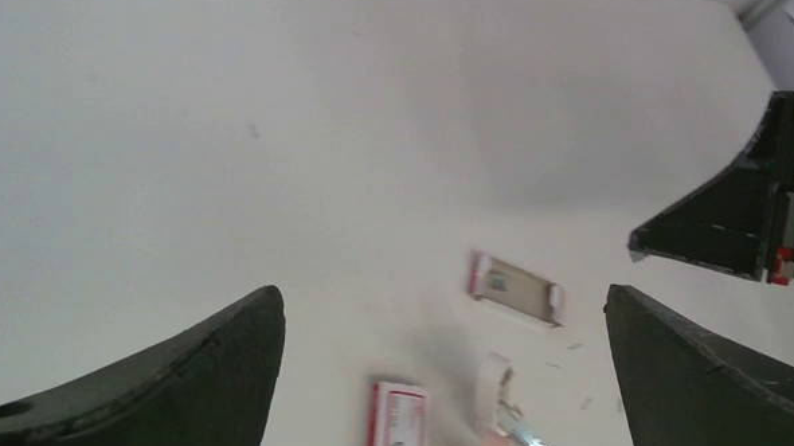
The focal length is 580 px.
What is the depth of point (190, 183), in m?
0.394
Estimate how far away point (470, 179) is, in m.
0.505
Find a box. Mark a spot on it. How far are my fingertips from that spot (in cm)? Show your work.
Where the fingertips would meet: at (445, 299), depth: about 14.9 cm
Box: at (399, 400), depth: about 37.2 cm
Forward = object depth - fingertip depth = 37.2 - 14.9 = 22.3 cm
Right of the fingertips: about -3.3 cm
Down from the fingertips: about 9.1 cm
Total distance = sqrt(forward^2 + right^2 + down^2) = sqrt(22.3^2 + (-3.3)^2 + 9.1^2) = 24.3 cm
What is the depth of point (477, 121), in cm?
54.0
